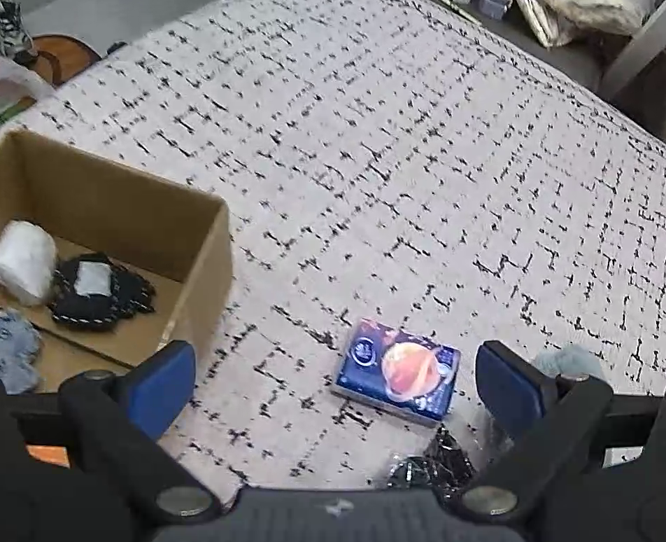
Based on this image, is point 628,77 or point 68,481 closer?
point 68,481

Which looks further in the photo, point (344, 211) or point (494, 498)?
point (344, 211)

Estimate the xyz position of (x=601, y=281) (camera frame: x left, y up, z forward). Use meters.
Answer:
(-0.239, -0.014, 0.422)

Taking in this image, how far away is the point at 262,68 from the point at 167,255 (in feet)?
0.830

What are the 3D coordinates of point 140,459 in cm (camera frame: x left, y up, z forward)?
(2.9, -2.9, 7.1)

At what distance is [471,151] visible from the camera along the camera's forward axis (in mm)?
496

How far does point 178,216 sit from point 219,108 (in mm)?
200

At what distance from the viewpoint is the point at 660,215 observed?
0.494 meters

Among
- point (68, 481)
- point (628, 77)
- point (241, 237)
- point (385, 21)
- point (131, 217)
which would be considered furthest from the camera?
point (628, 77)

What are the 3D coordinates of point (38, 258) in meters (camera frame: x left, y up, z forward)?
(0.185, 0.005, 0.292)

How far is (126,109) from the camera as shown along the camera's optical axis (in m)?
0.419

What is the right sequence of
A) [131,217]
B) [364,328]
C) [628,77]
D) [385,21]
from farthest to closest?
[628,77] → [385,21] → [364,328] → [131,217]

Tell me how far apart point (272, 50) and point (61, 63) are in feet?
2.873

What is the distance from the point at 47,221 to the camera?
12.74 inches

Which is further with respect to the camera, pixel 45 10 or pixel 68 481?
pixel 45 10

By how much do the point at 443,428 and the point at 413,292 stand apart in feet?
0.378

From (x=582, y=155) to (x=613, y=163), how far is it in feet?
0.148

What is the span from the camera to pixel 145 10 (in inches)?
50.94

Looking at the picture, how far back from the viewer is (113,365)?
11.89 inches

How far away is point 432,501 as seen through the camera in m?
0.063

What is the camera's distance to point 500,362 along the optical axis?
13.1 centimetres

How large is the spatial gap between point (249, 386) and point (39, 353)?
0.138 metres

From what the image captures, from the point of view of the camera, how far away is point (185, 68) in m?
0.462
